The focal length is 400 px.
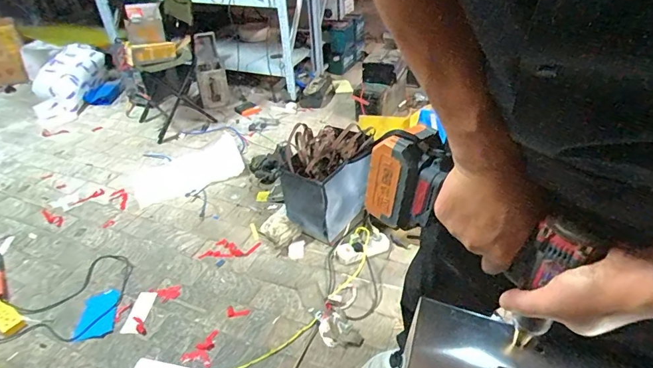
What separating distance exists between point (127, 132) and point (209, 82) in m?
0.584

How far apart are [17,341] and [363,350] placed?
3.615 feet

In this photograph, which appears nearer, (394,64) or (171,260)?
(171,260)

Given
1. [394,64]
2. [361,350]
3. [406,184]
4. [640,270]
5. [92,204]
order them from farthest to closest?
1. [394,64]
2. [92,204]
3. [361,350]
4. [406,184]
5. [640,270]

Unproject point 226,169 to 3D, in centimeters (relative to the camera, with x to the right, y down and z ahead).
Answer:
(-48.9, -7.4, 198.0)

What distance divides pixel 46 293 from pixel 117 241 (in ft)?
0.960

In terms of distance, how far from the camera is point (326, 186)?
1342mm

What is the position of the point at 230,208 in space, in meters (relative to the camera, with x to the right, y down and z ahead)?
(-0.414, 0.107, 1.745)

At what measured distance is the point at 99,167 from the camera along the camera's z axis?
2.160m

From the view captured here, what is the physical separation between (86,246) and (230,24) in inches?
66.35

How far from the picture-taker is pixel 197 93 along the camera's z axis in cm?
245.3

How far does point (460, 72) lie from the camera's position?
34.6 centimetres

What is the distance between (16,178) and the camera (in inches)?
88.52

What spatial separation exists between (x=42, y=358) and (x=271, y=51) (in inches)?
75.20

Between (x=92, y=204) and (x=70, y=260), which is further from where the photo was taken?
(x=92, y=204)

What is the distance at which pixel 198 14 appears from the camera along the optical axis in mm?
2383

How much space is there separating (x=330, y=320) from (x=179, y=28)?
1.854 m

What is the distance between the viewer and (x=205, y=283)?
4.643ft

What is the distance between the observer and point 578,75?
0.328m

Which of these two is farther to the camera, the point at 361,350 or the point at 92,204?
the point at 92,204

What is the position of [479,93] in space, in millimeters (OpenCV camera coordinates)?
(133, -78, 347)

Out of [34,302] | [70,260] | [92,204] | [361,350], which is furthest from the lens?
[92,204]

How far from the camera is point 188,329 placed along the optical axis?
127.5 centimetres
